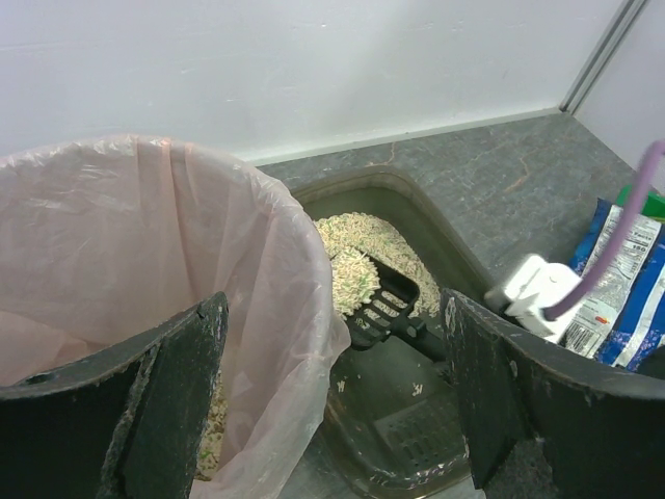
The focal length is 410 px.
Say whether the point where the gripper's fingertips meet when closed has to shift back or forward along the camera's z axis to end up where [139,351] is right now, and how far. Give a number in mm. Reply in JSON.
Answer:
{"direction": "back", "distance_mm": 58}

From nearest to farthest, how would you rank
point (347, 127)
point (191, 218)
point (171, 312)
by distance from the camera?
point (191, 218), point (171, 312), point (347, 127)

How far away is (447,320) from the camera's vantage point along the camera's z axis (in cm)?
13.8

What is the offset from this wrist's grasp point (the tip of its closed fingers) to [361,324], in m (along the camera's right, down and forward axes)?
(0.026, 0.060, 0.290)

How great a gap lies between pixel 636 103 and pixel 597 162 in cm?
13.7

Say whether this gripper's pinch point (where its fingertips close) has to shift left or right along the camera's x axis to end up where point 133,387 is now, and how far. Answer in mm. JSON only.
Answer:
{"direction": "left", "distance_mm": 39}

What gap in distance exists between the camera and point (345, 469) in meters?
0.35

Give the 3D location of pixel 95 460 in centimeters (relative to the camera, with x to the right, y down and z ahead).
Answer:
(-4.2, 3.6, 6.9)

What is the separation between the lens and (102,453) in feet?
0.23

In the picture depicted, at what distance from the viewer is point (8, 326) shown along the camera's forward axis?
24.5cm

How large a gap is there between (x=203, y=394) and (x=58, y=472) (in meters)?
0.06

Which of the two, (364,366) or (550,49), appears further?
(550,49)

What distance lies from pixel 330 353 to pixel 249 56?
1.593 ft

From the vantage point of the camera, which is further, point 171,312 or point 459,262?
point 459,262

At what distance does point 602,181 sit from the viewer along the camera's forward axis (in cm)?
72.8

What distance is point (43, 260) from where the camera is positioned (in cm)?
29.3

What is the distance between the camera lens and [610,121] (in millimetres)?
817

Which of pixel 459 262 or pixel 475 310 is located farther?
pixel 459 262

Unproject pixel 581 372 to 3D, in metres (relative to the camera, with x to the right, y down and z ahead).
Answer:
(0.045, 0.023, 0.075)

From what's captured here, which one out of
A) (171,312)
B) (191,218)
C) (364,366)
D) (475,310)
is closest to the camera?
(475,310)

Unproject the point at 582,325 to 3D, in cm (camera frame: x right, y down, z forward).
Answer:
(28.1, 8.7, 46.6)

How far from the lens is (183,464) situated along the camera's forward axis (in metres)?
0.11

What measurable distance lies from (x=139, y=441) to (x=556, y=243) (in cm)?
65.9

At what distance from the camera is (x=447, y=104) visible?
2.485ft

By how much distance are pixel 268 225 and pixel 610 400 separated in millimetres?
216

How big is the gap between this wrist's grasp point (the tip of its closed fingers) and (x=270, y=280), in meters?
0.11

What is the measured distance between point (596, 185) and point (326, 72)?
0.51 meters
